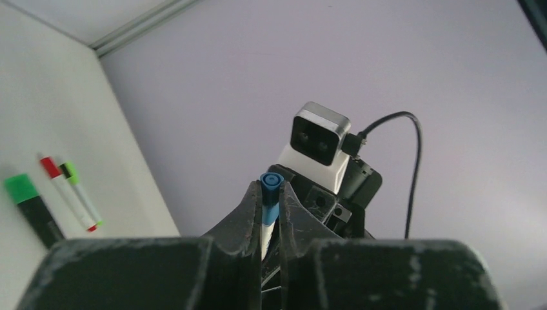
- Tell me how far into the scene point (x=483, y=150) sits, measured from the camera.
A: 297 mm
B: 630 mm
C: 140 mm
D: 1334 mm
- B
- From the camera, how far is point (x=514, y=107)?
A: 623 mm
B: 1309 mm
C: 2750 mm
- A
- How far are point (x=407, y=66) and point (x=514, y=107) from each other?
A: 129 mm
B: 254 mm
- B
